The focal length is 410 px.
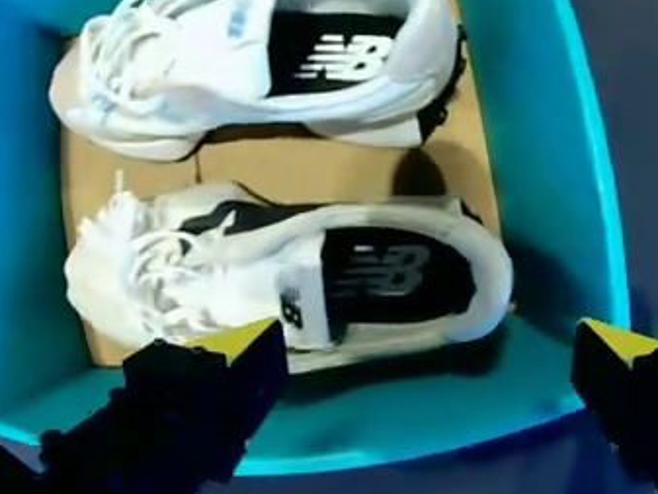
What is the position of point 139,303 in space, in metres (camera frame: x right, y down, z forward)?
(-0.108, 0.035, 0.214)

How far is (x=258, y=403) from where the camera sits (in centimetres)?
10.6

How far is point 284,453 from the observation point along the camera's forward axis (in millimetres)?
163

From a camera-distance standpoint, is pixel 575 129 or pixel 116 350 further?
pixel 116 350

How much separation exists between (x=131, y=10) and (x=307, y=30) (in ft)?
0.367

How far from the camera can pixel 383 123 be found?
23.6cm

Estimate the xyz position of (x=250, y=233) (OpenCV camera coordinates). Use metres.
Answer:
(-0.039, -0.006, 0.202)

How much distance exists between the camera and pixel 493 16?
20.0 centimetres

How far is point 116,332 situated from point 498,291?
0.738 feet

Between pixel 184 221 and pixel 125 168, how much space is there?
10.7cm

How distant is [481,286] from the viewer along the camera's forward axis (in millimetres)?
160

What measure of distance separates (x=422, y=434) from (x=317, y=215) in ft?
0.351

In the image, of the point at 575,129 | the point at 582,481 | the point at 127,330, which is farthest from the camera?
the point at 582,481

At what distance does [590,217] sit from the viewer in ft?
0.478

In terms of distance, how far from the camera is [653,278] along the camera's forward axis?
0.260 meters

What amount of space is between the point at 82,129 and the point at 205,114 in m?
0.131

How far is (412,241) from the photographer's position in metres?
0.226

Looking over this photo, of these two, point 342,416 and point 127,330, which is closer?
point 342,416

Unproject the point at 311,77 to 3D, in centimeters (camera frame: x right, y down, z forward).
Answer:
(-1.4, -10.0, 23.3)

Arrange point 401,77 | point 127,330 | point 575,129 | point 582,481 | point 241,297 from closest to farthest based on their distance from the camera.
point 575,129, point 401,77, point 241,297, point 127,330, point 582,481

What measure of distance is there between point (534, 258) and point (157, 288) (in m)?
0.215

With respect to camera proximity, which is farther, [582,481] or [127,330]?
[582,481]

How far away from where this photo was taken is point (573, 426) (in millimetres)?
279
